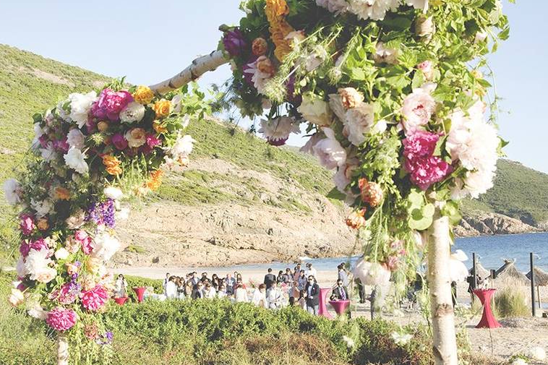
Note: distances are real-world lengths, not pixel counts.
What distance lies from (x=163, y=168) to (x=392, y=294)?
12.5 feet

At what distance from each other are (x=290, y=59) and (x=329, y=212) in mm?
65853

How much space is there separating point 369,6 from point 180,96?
10.4 ft

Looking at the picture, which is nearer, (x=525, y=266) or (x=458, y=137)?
(x=458, y=137)

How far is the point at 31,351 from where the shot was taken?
769cm

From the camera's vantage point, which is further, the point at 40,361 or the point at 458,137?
the point at 40,361

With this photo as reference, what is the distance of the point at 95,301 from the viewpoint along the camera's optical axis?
593 cm

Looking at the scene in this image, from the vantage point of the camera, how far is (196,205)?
171 ft

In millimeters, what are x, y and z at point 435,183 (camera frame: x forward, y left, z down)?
(2621, -718, 3)

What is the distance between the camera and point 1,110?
56.4 meters

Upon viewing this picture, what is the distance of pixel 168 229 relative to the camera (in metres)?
48.9

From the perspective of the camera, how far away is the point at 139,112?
17.5 ft

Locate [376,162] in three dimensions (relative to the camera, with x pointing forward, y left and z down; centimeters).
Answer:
(256, -44, -8)

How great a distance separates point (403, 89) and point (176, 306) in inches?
387

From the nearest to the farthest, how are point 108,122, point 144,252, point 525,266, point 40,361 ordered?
point 108,122 < point 40,361 < point 144,252 < point 525,266

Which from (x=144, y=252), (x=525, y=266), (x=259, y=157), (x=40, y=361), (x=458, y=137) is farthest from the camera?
(x=259, y=157)

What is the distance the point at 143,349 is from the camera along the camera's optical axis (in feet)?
32.3

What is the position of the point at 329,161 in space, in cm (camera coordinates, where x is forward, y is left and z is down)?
(273, -26, -10)

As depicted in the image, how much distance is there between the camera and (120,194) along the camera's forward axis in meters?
5.54

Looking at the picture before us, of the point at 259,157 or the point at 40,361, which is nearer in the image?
the point at 40,361

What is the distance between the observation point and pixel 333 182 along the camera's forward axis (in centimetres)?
275

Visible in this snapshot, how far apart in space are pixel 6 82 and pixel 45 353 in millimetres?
65342

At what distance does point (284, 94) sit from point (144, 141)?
2822mm
